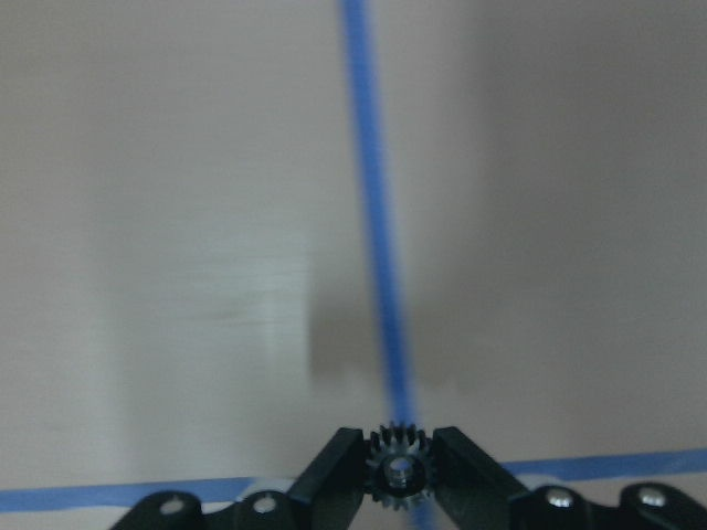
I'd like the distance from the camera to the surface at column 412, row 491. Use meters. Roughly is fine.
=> 0.12 meters
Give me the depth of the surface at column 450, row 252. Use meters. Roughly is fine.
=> 0.20 meters
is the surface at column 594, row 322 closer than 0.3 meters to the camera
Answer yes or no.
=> Yes
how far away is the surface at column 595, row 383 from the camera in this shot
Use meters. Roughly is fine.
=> 0.20 meters
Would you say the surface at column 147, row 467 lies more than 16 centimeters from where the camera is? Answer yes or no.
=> Yes
